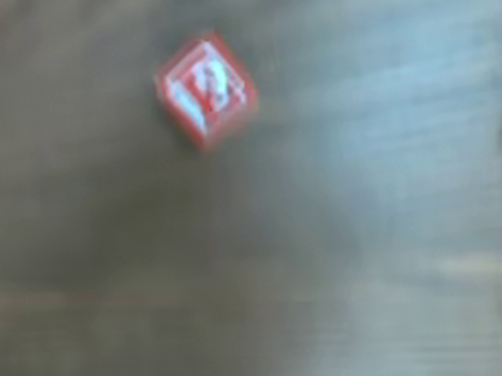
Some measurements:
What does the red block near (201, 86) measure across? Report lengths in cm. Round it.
about 3 cm

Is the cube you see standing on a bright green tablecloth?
No, the surface under it is a bare, grayish-brown one that looks like wood.

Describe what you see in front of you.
A small red block with a whitish face and a red marking on it sits on a grayish-brown surface that looks like wood grain. The view is blurry, with a pale bluish sheen of light across the right side. The rest of the surface looks empty.

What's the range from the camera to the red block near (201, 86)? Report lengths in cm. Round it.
about 27 cm

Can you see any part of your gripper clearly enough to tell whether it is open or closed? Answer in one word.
No

